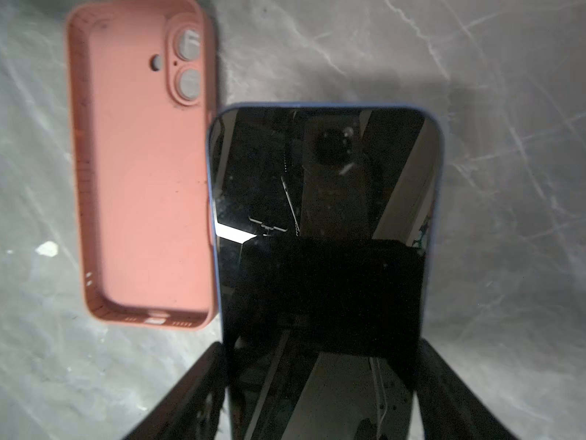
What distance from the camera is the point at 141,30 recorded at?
13.1cm

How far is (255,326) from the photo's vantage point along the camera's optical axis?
91mm

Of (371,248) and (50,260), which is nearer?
(371,248)

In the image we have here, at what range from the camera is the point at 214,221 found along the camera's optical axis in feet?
0.279

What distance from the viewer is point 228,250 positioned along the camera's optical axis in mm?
87

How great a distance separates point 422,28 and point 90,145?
177mm

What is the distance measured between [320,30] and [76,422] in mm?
251

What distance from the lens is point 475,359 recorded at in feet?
0.379

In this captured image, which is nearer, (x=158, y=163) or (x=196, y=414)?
(x=196, y=414)

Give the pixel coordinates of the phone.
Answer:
[321,182]

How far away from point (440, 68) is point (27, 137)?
220mm

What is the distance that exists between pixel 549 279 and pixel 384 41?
0.425ft

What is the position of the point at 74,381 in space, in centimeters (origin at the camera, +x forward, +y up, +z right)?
(16.3, -9.0, -12.9)

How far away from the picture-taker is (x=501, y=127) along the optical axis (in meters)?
0.102

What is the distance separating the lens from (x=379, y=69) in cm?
11.0

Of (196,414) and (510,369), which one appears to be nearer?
(196,414)

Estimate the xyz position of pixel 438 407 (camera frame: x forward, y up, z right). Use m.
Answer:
(0.069, -0.051, 0.043)

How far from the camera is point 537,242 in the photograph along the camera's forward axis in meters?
0.104
